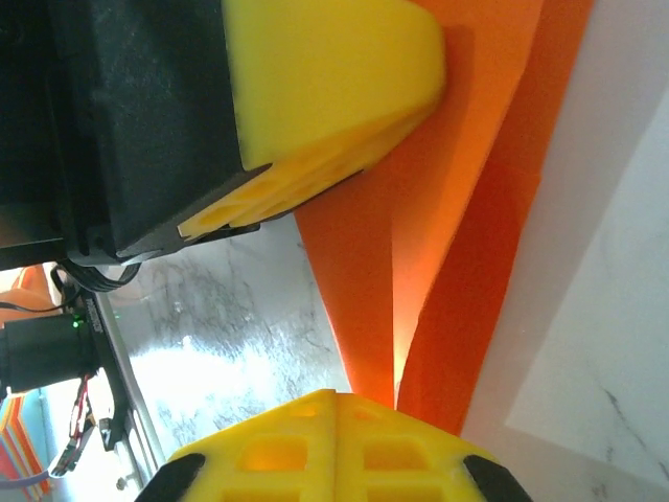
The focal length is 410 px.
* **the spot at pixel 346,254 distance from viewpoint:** 11.8cm
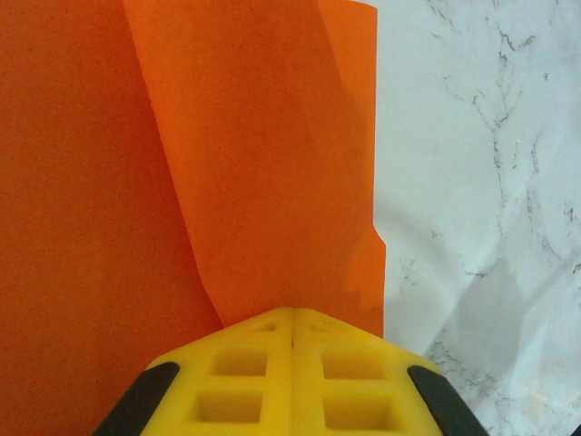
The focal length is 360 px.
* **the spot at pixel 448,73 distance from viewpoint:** 11.8cm
